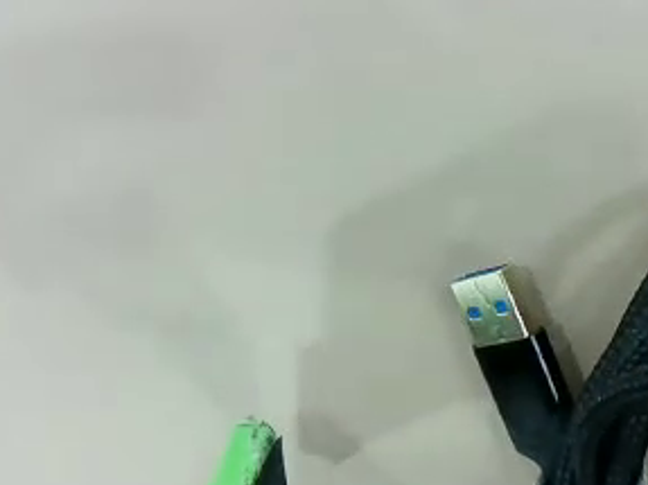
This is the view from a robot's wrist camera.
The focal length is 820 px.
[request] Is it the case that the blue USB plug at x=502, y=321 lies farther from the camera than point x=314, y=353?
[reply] no
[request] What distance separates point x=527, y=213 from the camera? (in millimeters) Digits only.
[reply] 137
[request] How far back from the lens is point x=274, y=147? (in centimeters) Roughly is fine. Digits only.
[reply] 15
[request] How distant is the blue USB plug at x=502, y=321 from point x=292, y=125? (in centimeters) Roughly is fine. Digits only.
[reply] 5
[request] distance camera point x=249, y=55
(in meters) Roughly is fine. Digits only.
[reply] 0.15
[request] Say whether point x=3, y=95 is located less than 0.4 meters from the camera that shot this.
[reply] yes
